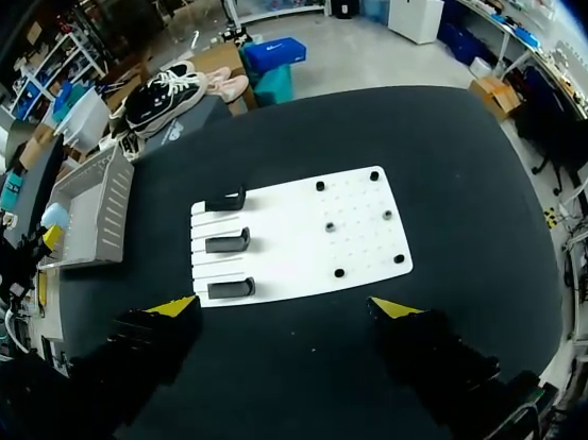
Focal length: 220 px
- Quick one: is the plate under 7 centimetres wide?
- no
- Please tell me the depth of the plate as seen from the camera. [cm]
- around 29.3 centimetres
